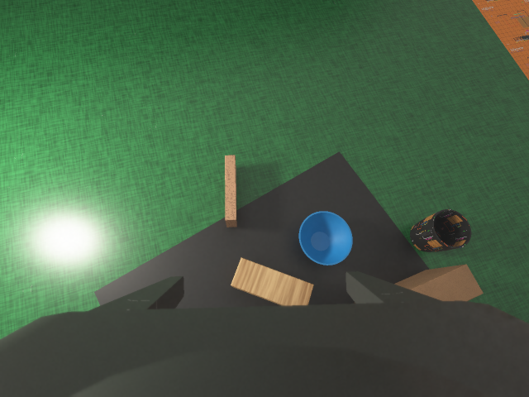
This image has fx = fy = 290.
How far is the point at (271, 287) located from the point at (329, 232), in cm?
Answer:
16 cm.
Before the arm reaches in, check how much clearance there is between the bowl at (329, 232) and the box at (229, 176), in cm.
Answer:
10 cm.
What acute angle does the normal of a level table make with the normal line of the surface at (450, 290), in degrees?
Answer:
0 deg.
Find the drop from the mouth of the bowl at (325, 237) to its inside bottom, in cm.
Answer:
3 cm.
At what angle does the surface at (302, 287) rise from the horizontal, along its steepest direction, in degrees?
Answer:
0 deg.
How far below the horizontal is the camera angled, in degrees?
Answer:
71 deg.
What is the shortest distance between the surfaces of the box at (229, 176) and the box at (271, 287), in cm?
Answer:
6 cm.
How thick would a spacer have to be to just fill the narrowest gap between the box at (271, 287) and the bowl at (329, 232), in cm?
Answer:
4 cm.
